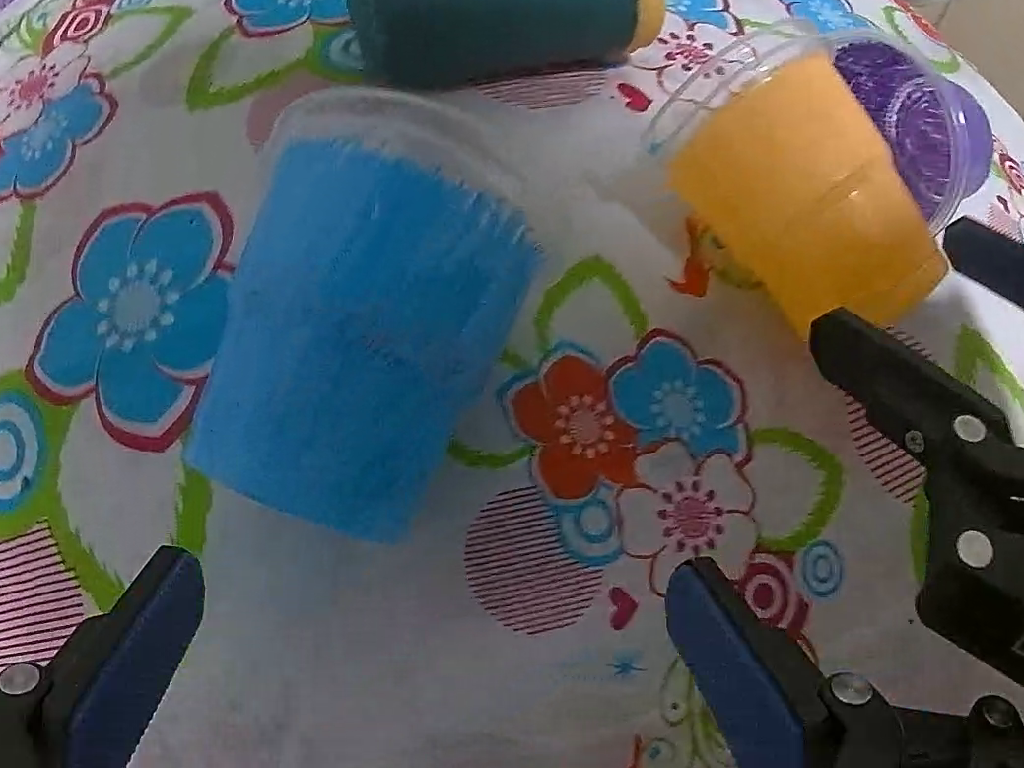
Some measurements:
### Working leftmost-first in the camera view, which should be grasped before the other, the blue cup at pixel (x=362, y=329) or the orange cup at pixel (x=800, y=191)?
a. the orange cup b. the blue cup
b

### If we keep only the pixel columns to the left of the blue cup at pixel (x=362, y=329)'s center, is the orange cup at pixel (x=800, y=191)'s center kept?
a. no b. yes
a

